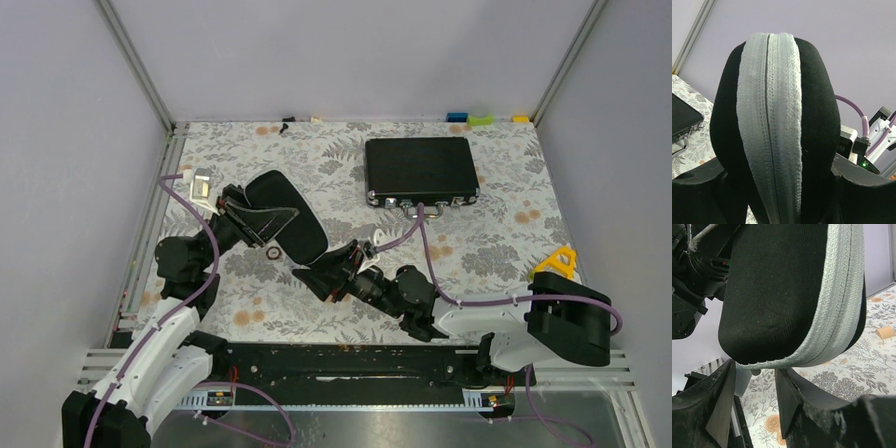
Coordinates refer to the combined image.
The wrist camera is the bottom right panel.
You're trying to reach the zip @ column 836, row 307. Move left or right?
right
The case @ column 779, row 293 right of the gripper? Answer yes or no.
yes
